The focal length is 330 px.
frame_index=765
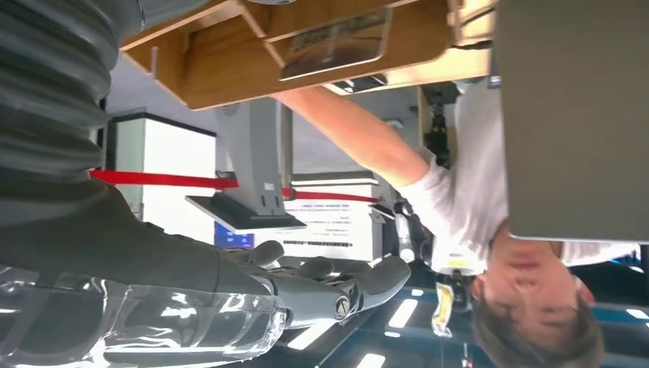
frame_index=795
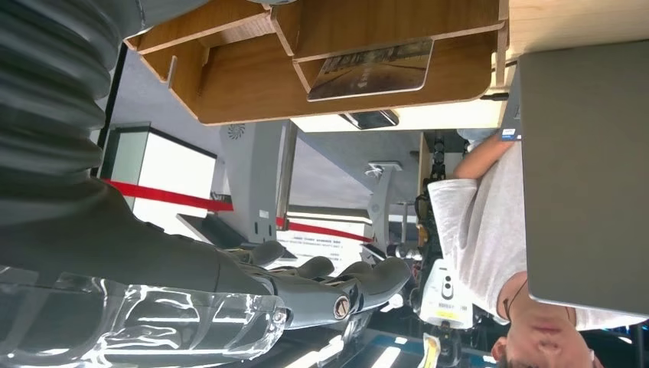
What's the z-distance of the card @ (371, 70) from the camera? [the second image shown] 14.7 cm
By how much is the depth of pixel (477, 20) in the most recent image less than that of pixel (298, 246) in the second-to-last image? 587.1 cm
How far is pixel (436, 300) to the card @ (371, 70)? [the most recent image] 192.1 cm
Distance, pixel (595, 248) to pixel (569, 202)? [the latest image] 3.7 cm
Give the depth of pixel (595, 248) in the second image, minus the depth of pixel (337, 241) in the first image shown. -557.4 cm
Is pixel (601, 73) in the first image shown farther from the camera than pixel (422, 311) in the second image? No
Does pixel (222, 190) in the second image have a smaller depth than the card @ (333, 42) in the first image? No
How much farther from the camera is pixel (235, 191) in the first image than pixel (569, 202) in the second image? 109.6 cm
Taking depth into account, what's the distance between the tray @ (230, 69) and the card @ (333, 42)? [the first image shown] 10.1 cm
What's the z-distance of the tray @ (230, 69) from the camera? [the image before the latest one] 23.1 cm
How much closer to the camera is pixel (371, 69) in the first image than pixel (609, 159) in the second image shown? 6.2 cm
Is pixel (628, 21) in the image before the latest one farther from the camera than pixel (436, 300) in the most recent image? No
